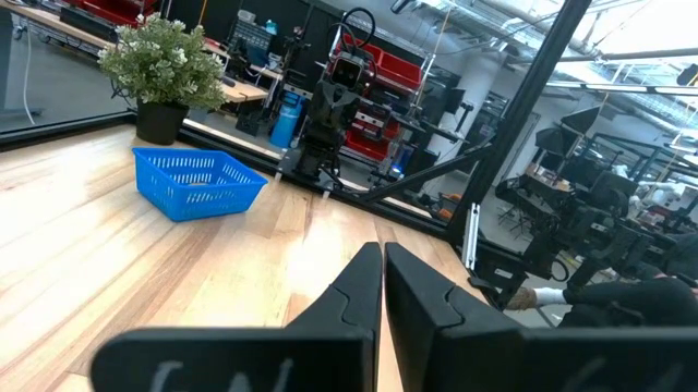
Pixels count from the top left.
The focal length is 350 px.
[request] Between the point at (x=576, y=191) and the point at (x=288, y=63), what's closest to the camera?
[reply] The point at (x=576, y=191).
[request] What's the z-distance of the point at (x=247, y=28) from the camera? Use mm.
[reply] 4542 mm.
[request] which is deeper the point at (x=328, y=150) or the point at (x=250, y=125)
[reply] The point at (x=250, y=125).
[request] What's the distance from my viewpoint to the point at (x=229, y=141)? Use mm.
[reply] 791 mm.
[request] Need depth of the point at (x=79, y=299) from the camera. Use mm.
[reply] 287 mm.
